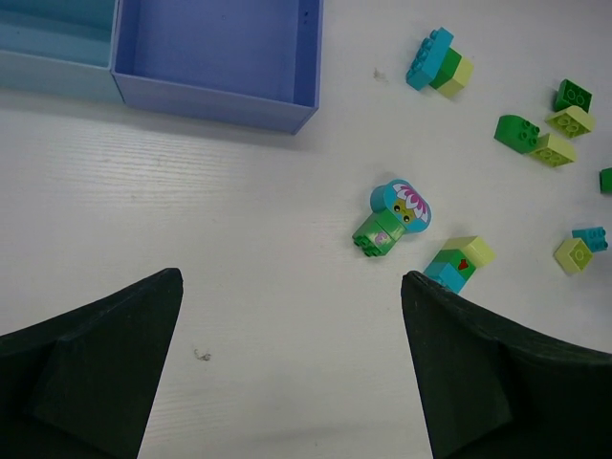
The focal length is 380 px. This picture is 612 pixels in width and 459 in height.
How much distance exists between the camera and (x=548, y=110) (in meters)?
0.49

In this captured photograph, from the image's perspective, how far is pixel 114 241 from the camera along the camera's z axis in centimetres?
33.8

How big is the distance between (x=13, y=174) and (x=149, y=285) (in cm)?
28.9

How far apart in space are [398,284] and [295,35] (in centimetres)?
29.2

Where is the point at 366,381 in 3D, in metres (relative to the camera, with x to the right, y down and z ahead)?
(0.068, 0.154, 0.394)

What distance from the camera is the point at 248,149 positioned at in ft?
1.24

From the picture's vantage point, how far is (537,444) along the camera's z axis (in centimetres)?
6.6

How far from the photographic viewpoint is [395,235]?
1.250 ft

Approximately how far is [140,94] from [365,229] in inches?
9.55

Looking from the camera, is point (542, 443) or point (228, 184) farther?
point (228, 184)

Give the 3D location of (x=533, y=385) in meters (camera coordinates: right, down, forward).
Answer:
(0.039, 0.026, 0.063)

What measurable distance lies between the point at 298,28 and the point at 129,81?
0.20 metres

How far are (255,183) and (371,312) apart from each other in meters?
0.18

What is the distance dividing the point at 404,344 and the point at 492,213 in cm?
19.6

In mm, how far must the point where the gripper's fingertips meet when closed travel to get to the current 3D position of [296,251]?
235

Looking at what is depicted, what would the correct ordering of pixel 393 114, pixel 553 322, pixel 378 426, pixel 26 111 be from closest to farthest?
pixel 26 111 < pixel 378 426 < pixel 393 114 < pixel 553 322

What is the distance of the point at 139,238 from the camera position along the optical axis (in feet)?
1.13

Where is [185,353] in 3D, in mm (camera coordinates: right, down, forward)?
(-109, 110, 347)

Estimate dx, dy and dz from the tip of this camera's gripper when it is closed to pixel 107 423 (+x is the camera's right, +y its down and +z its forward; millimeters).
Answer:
(-44, 31, -55)

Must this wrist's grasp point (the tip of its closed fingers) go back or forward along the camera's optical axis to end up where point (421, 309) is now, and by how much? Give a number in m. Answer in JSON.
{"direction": "back", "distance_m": 0.027}

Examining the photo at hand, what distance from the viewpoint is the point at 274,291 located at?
375 mm

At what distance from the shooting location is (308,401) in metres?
0.38

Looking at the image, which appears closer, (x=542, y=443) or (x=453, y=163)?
(x=542, y=443)

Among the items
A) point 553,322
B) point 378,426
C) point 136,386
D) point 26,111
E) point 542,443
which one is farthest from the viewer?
point 553,322

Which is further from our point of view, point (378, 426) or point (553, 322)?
point (553, 322)

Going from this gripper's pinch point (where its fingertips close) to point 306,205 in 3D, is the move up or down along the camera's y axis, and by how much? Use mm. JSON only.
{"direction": "up", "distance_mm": 48}

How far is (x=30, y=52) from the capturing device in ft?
1.08
